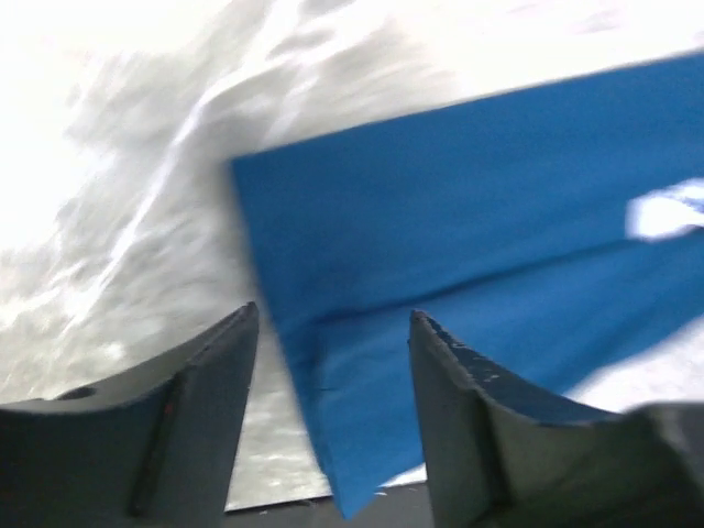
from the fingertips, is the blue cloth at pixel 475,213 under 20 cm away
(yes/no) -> Yes
